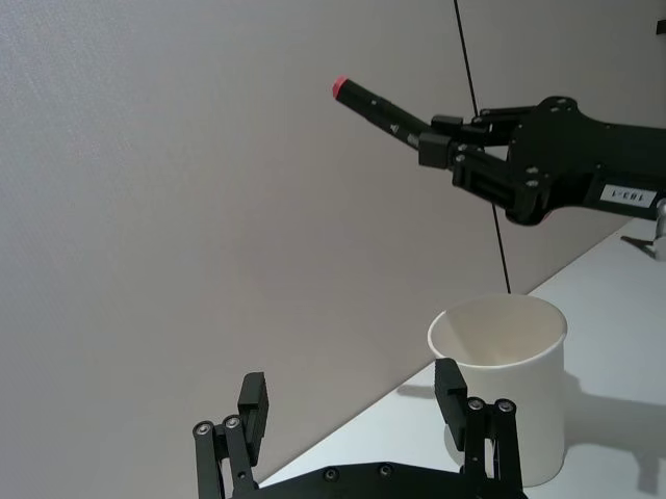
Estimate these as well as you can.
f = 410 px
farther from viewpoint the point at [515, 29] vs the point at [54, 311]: point at [515, 29]
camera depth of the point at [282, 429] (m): 0.349
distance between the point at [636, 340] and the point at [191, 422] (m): 0.397
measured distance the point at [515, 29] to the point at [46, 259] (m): 0.488
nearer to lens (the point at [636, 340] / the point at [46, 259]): point at [46, 259]
